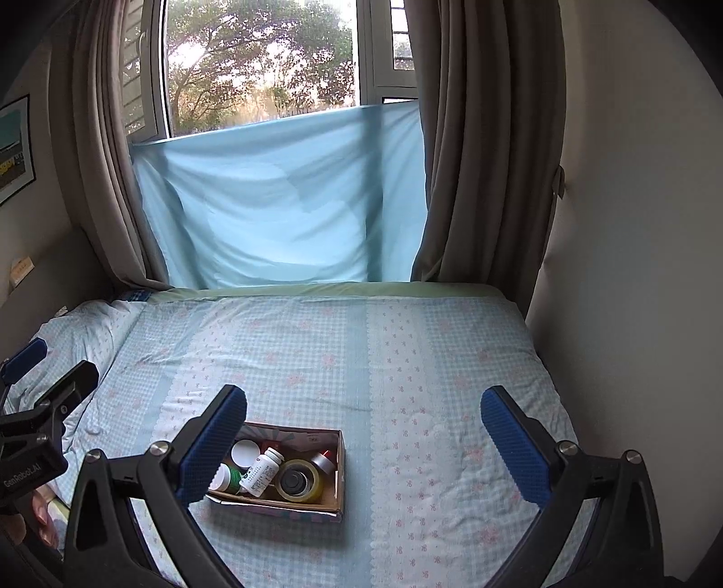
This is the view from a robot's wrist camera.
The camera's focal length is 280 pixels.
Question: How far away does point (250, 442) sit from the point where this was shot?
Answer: About 0.529 m

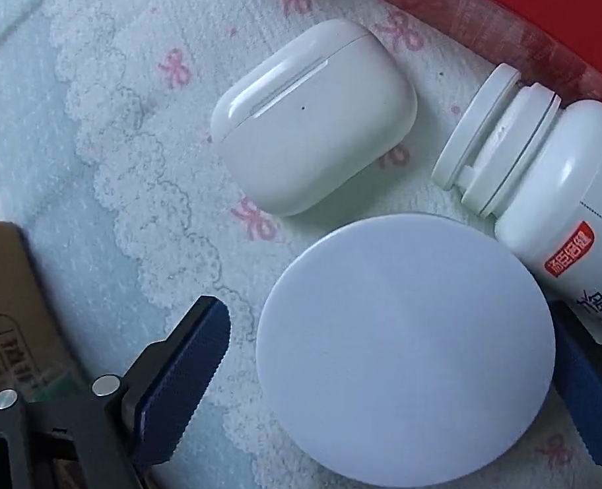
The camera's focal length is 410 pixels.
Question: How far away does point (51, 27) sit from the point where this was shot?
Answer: About 0.147 m

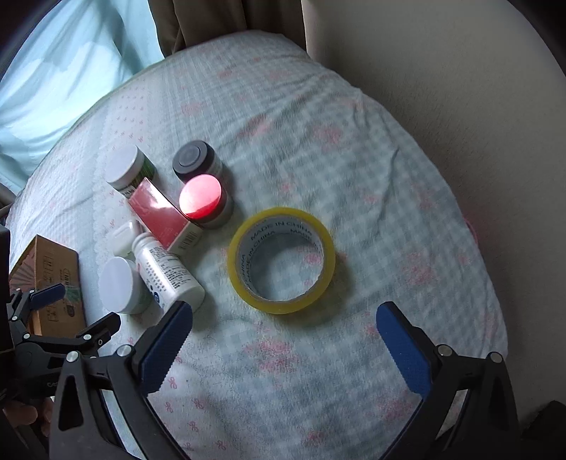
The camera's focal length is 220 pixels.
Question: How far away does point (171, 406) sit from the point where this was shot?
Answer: About 0.181 m

